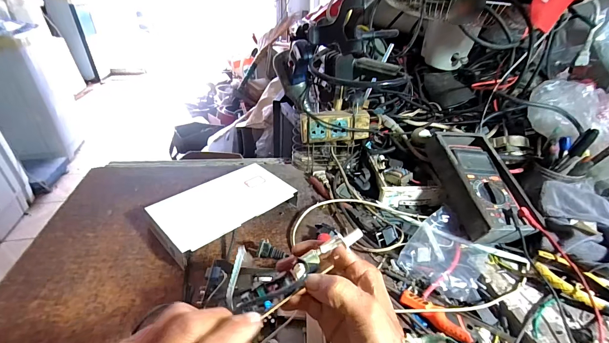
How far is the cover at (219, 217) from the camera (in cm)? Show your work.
Edges: (160, 242), (270, 172)
Real span ≈ 22.5 cm
Span in the image = √((270 - 160)² + (242 - 172)²) = 130 px
Focal length ≈ 310 px
Distance from the camera = focal length · real span / span in the image = 310 · 22.5 / 130 = 53.7 cm
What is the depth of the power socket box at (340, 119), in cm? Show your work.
Edges: (300, 129), (370, 123)
Real span ≈ 14.0 cm
Span in the image = √((370 - 300)² + (129 - 123)²) = 70 px
Distance from the camera = focal length · real span / span in the image = 310 · 14.0 / 70 = 62.0 cm
